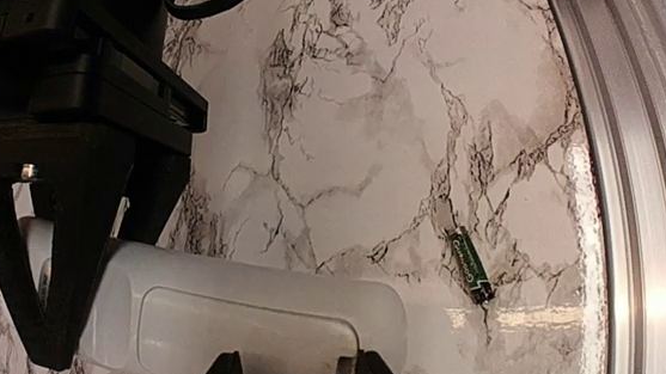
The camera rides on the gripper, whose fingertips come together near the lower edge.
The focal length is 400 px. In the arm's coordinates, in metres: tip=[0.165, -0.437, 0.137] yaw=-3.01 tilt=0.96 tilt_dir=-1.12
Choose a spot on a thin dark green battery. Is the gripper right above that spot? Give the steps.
Thin dark green battery: pixel (476, 281)
Going straight down, the gripper lands at: (301, 370)
Gap right in the image ≈ 0.046 m
Gap up in the image ≈ 0.034 m
Image right, in the arm's axes = (cos(yaw), sin(yaw)) = (cos(-3.01), sin(-3.01)) = (-0.991, -0.131)
Image up, in the arm's axes = (-sin(yaw), cos(yaw)) = (0.131, -0.991)
Move = gap right × image right + gap up × image up = 0.046 × (-0.991, -0.131) + 0.034 × (0.131, -0.991) = (-0.041, -0.040) m
New position = tip + move = (0.165, -0.437) + (-0.041, -0.040) = (0.124, -0.477) m
Length of the move = √((-0.041)² + (-0.040)²) = 0.057 m
Lined up (within 0.02 m)? 0.057 ≥ 0.02, so no
